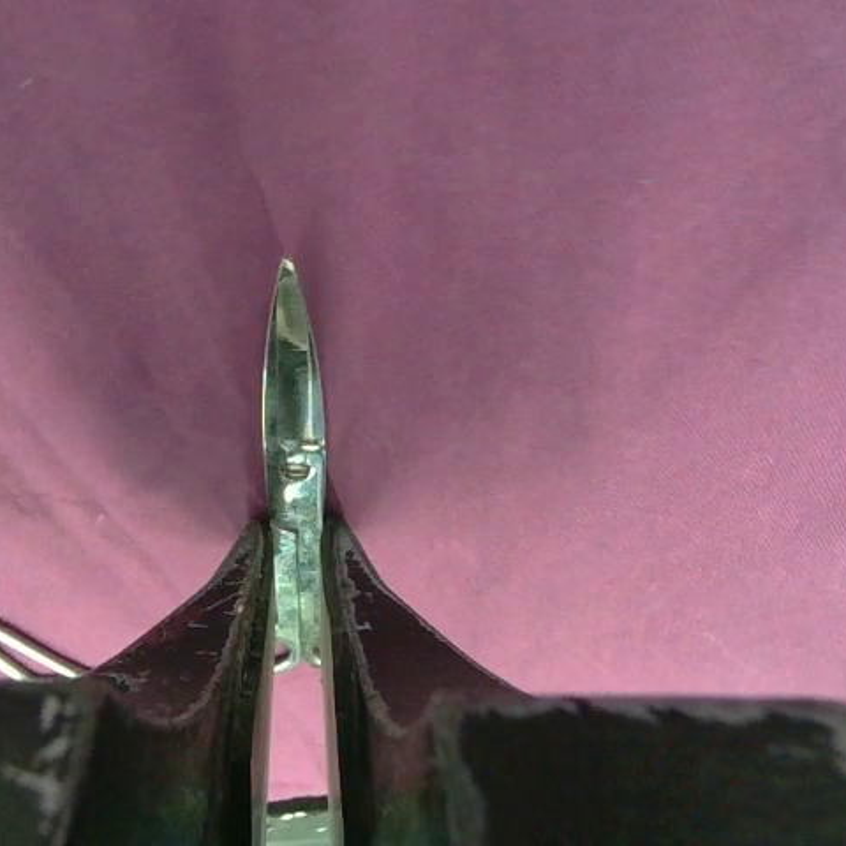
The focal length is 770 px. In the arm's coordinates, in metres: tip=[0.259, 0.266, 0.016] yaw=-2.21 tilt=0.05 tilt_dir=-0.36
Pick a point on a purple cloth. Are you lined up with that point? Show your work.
Purple cloth: at (670, 230)
Spot straight below the gripper: (300, 533)
Offset right in the picture ≈ 0.048 m
Offset up in the picture ≈ 0.070 m
Picture right, in the arm's axes = (cos(yaw), sin(yaw)) = (cos(-2.21), sin(-2.21)) = (-0.597, -0.803)
Picture up, in the arm's axes = (-sin(yaw), cos(yaw)) = (0.803, -0.597)
Move = offset right × picture right + offset up × picture up = 0.048 × (-0.597, -0.803) + 0.070 × (0.803, -0.597) = (0.028, -0.080) m
Target = tip + move = (0.259, 0.266) + (0.028, -0.080) = (0.287, 0.186) m
Length of the move = √(0.028² + (-0.080)²) = 0.085 m
Lined up (within 0.02 m)? 0.085 ≥ 0.02, so no
